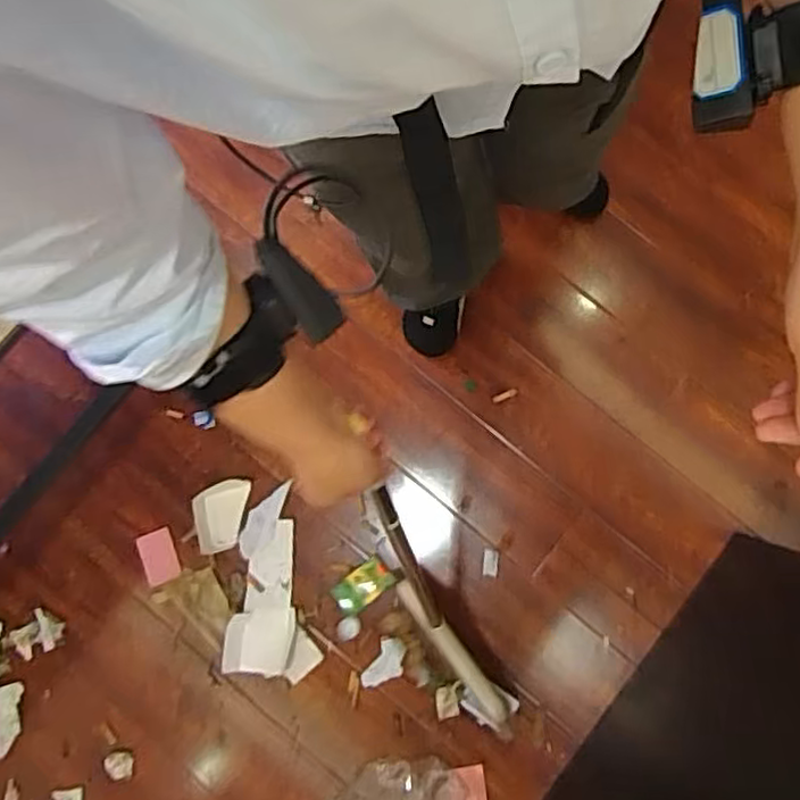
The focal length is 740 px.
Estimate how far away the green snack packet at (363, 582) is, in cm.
117.4
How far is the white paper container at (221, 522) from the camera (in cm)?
118.9
